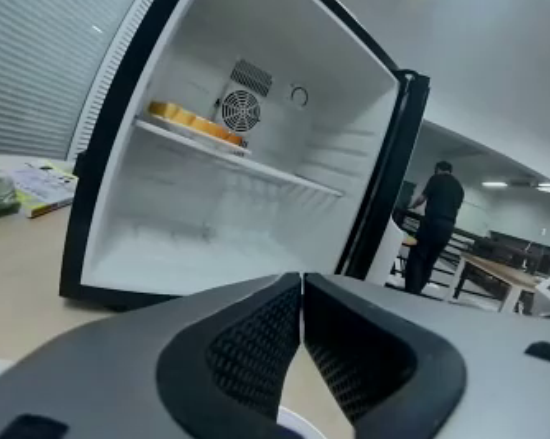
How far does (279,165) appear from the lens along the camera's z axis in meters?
0.55

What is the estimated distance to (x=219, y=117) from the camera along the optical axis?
437mm

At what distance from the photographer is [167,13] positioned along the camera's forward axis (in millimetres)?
176

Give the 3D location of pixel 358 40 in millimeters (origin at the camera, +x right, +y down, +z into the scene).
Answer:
(123, -265, 296)

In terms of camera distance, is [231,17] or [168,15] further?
[231,17]

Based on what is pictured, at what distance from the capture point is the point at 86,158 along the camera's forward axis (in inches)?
7.85

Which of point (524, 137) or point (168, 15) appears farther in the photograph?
point (524, 137)

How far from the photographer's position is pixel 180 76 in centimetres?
37.7

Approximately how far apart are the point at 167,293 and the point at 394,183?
38.4 cm

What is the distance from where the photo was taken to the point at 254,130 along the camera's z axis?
1.609ft

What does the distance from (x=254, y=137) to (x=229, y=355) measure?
18.55 inches

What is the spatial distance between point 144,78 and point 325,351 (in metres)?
0.25

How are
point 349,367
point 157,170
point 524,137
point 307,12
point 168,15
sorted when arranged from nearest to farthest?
point 349,367 → point 168,15 → point 307,12 → point 157,170 → point 524,137

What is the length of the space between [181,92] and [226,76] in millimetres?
92

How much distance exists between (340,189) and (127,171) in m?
0.38

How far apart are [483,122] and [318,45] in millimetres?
3408

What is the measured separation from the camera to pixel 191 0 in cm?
19.5

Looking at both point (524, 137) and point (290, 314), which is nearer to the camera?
point (290, 314)

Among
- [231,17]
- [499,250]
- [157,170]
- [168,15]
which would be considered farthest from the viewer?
[499,250]

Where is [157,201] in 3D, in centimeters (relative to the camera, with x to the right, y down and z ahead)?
(-21.6, -2.7, 44.5)

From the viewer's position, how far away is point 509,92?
2022 millimetres

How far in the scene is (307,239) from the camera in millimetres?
508

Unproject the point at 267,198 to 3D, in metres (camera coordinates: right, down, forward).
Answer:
(-0.017, -0.048, 0.573)
